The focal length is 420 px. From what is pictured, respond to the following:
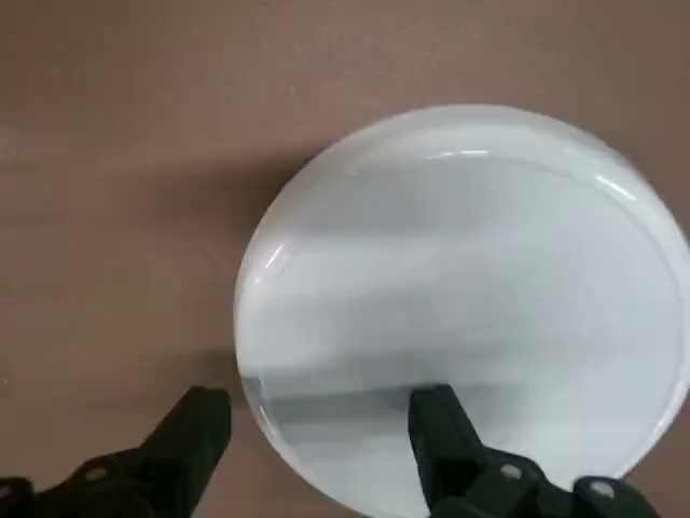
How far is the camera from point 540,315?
142 mm

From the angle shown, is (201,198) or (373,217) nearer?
(373,217)

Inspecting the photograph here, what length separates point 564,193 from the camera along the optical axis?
0.426 ft

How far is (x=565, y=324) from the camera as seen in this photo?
14.3cm

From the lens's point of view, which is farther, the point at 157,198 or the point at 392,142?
the point at 157,198

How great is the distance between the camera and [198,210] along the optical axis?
16.6 cm

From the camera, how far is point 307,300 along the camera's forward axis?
14.5 cm

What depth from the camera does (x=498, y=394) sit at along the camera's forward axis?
0.152 metres

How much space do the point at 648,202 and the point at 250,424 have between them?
0.600 feet

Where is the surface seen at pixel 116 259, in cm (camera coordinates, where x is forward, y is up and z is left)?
(17.5, 0.2, 9.7)

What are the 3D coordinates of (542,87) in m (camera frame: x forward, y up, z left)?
(0.146, 0.062, -0.068)

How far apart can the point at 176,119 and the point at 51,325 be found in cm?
11.1

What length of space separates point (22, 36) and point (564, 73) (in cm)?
19.4

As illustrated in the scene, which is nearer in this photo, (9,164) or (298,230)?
(298,230)

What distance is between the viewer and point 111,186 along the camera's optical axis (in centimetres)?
16.5

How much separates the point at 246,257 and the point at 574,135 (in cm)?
11.9

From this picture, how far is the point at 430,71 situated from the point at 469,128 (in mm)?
32

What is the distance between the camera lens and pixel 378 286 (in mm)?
142

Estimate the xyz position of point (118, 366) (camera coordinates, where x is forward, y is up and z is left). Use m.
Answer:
(0.191, -0.047, 0.106)

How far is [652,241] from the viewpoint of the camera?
13.4 centimetres

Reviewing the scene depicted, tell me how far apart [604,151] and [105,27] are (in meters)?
0.178
